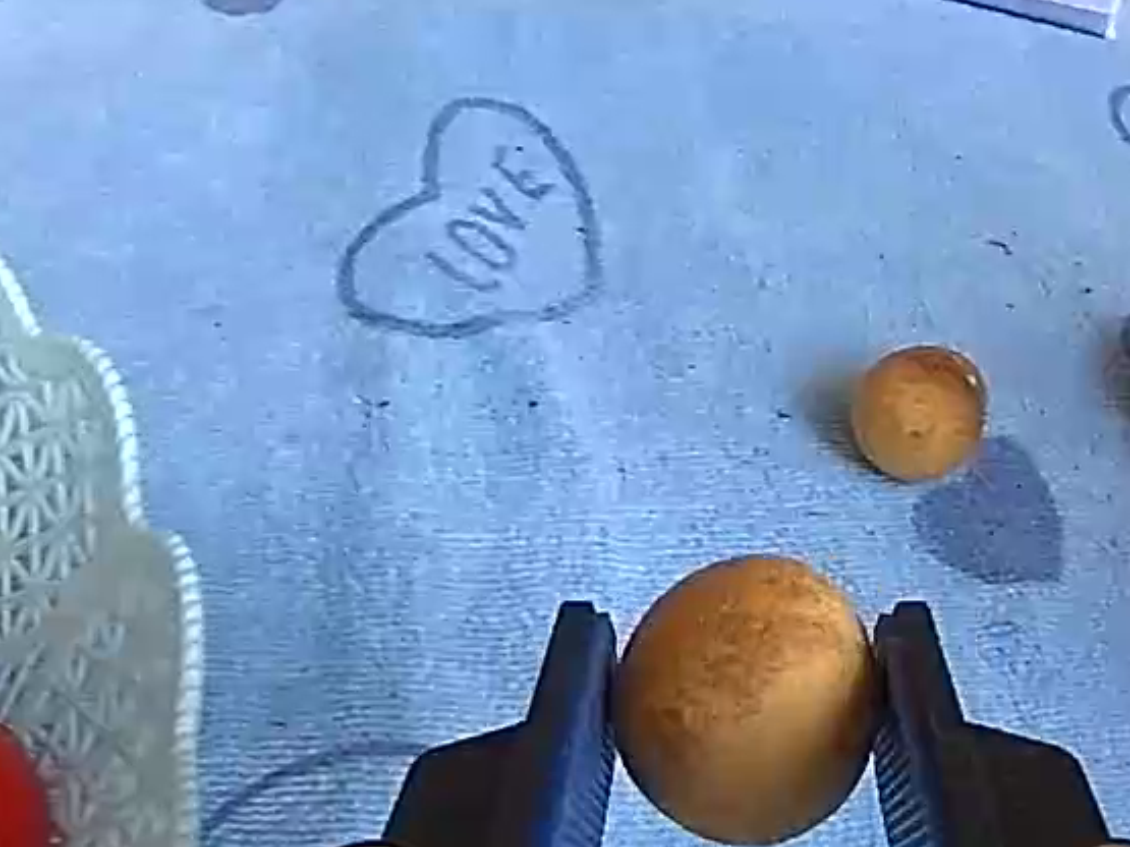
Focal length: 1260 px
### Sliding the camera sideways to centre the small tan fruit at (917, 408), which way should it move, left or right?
right

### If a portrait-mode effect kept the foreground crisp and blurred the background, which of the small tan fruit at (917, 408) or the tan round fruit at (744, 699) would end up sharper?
the tan round fruit

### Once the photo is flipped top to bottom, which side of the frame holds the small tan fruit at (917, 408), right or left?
right

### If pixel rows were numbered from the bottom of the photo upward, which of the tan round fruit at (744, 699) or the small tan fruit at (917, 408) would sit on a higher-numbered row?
the small tan fruit

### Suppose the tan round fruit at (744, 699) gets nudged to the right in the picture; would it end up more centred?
no

